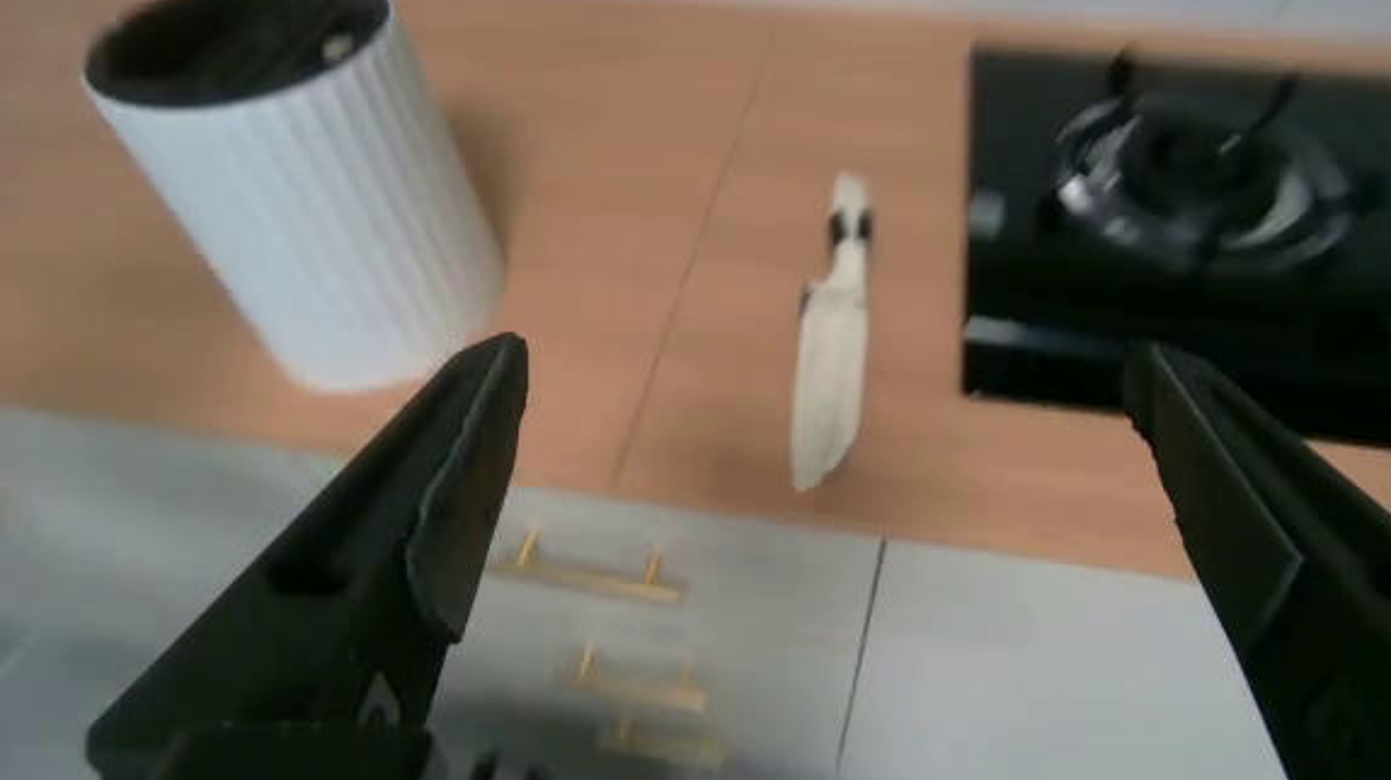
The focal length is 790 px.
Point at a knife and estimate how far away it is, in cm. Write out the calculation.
Location: (832, 347)
Endpoints: (801, 330), (866, 335)
Size in the image = sqrt((866 - 801)^2 + (335 - 330)^2) = 65 px
Real size: about 4.3 cm
Distance = focal length * real size / size in the image = 790 * 4.3 / 65 = 52.3 cm
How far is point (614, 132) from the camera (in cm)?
68.3
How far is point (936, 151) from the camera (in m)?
0.66
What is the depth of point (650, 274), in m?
0.58
